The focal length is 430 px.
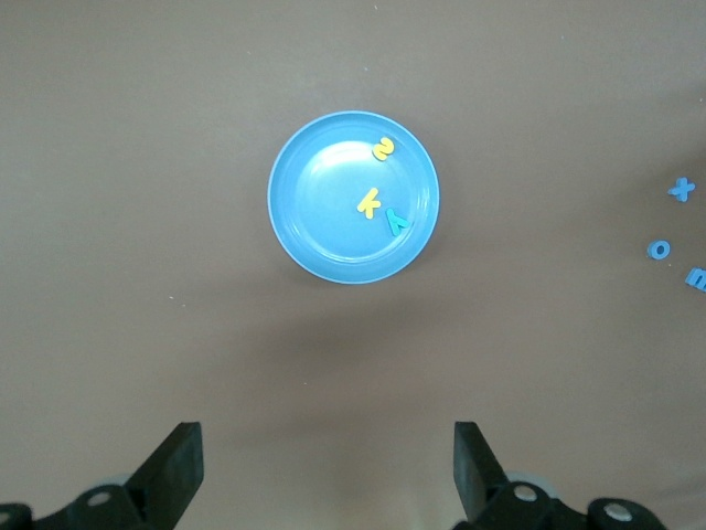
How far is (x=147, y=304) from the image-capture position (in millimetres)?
527

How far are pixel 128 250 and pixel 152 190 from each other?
0.079 metres

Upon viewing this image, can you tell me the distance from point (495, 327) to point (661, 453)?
329mm

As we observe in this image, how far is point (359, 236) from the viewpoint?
518mm

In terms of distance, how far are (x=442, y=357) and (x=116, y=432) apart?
0.444 metres

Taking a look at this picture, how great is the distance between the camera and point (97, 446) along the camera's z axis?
1.853 feet

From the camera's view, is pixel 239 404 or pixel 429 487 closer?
pixel 239 404

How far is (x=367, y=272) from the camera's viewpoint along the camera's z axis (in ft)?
1.695

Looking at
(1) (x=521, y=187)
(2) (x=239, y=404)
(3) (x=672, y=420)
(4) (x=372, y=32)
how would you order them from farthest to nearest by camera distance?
(3) (x=672, y=420)
(2) (x=239, y=404)
(1) (x=521, y=187)
(4) (x=372, y=32)

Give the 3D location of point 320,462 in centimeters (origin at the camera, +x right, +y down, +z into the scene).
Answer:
(-5.0, 26.6, 58.9)

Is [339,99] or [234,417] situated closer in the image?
[339,99]

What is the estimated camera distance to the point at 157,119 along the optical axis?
0.483 metres

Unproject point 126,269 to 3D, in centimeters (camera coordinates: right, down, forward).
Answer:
(-28.0, 0.0, 51.7)

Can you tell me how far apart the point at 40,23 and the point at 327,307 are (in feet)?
1.449

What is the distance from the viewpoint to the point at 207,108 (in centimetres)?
48.3

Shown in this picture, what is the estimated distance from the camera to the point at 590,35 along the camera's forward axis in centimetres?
49.0

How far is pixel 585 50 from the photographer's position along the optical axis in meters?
0.493

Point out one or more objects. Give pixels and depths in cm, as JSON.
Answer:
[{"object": "blue plate", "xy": [320, 237], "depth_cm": 51.5}]
